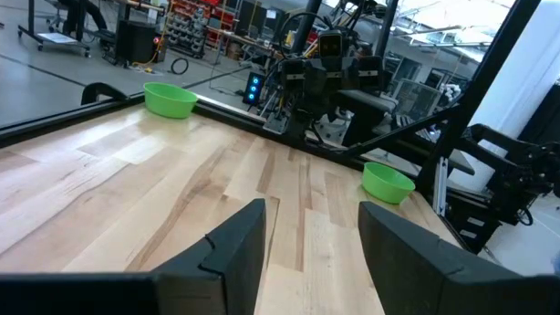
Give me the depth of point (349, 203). Maybe 55.2 cm.
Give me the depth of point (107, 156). Maybe 42.4 cm.
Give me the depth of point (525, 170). Maybe 77.3 cm.
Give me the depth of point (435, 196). Maybe 70.3 cm.
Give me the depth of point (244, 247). Maybe 7.4 cm.
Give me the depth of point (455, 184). Maybe 83.5 cm.
